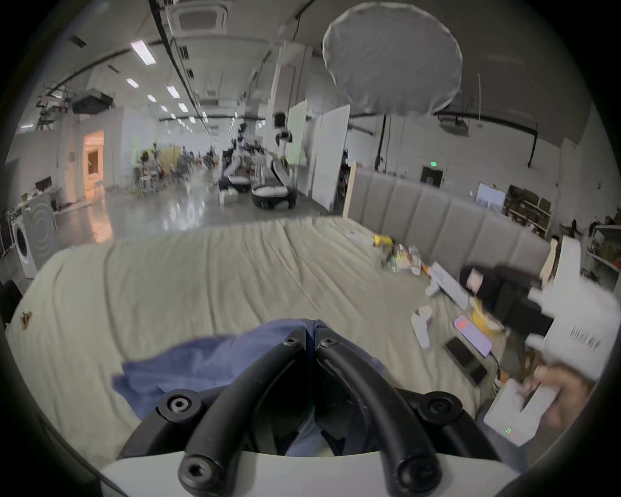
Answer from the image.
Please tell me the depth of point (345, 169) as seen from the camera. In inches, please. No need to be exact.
141
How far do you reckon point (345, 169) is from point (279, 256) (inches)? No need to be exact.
137
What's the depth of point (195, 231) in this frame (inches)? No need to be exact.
29
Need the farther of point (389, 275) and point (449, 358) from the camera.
point (389, 275)
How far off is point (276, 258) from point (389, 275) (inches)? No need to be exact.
16
